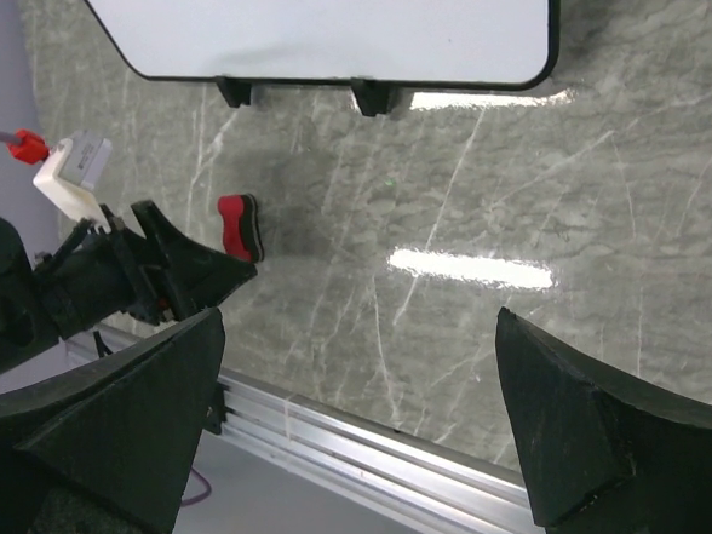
Prompt: From this vantage point, how far off is pixel (704, 355)?
Response: Looks like 285mm.

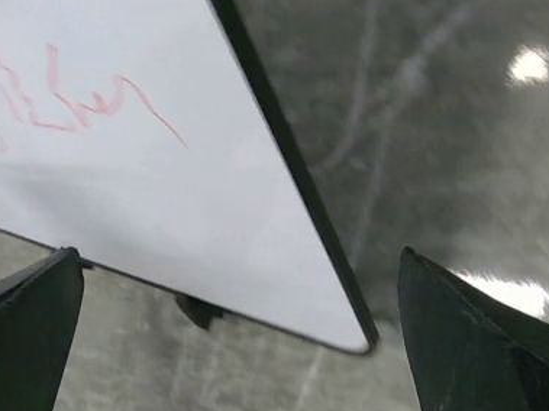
Prompt: From this vantage point, how far off is pixel (323, 340)?
Response: Looks like 306mm.

